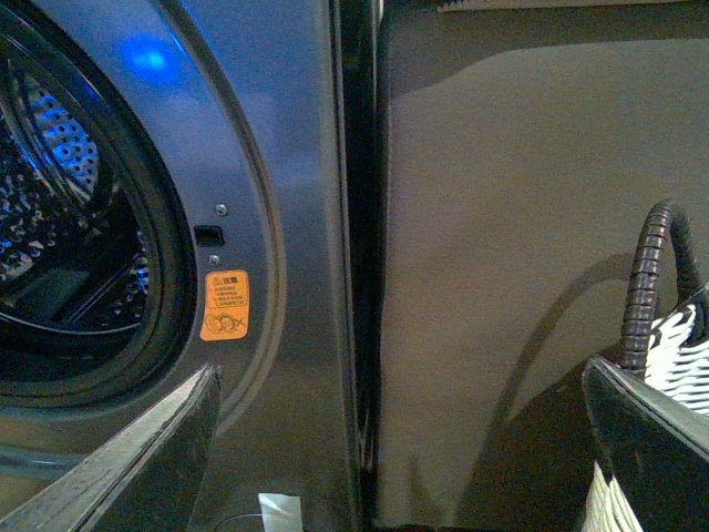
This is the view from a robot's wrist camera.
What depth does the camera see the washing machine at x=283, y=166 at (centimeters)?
Its depth is about 26.4cm.
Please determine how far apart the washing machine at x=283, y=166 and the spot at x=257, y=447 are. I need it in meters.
Best guess: 0.265m.
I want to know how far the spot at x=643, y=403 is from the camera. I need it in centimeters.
The camera is 8.1cm from the spot at x=643, y=403.
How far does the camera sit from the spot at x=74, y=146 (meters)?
About 0.731m from the camera.
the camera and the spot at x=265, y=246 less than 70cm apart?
Yes.
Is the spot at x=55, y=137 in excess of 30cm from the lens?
Yes.
